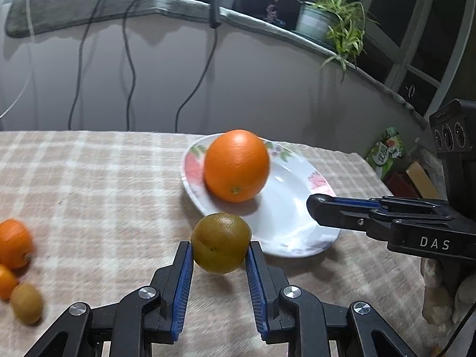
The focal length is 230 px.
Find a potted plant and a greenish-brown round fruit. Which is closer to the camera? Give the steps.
Potted plant: pixel (323, 16), depth ≈ 43.3 cm
Greenish-brown round fruit: pixel (221, 241), depth ≈ 10.9 cm
Compare the depths: 10.9 < 43.3
Closer to the camera: greenish-brown round fruit
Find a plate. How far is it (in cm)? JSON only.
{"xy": [284, 217], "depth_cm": 24.2}
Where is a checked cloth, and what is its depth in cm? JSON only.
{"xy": [91, 178], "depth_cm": 21.1}
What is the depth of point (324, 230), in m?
0.213
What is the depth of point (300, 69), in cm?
48.2
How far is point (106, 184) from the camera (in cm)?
21.2
